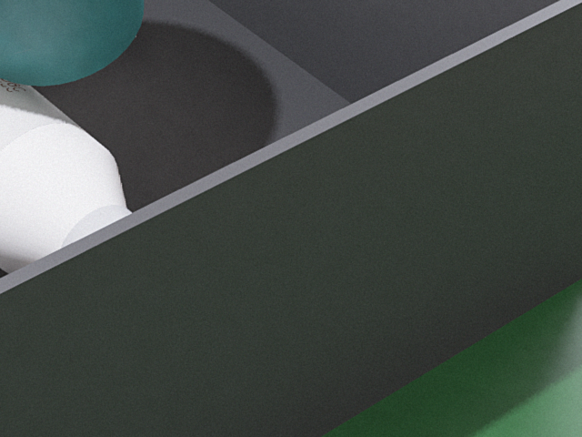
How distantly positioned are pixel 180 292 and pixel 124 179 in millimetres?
175

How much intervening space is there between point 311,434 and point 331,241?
0.247 feet

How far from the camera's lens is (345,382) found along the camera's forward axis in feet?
1.927

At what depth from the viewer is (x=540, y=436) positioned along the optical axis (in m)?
0.598

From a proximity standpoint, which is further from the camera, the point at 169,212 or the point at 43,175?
the point at 43,175

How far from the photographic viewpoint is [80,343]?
492 millimetres

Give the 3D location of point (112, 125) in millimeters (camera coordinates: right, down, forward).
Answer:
(-64, -33, 701)

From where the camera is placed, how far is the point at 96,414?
51.2 cm

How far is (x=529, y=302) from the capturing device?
638 millimetres

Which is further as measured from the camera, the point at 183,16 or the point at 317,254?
the point at 183,16

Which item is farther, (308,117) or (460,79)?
(308,117)

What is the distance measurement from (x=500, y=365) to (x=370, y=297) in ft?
0.228

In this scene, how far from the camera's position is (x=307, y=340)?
0.561 meters

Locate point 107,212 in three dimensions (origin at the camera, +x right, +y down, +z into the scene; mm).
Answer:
(-56, -2, 603)

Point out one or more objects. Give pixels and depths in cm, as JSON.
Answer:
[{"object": "bottle", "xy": [49, 179], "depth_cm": 60.5}]

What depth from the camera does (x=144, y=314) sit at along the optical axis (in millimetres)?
503

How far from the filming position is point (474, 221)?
0.588 meters

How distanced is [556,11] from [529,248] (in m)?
0.091
